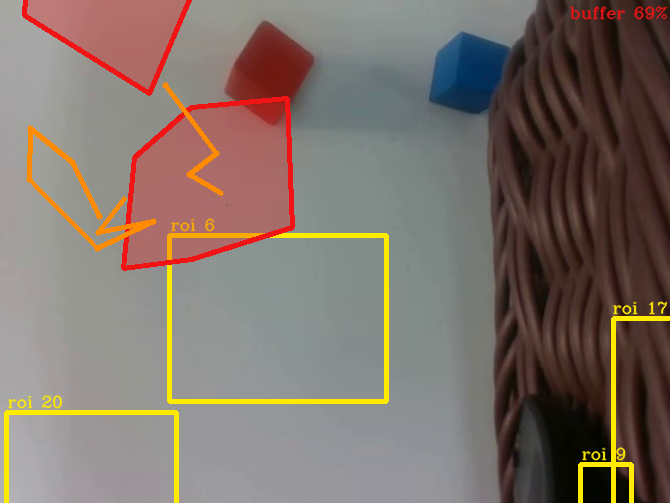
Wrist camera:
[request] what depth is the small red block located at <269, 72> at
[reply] 29.1 cm
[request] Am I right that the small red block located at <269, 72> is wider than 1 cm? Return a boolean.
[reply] true
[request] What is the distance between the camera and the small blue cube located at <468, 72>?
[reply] 32.7 cm
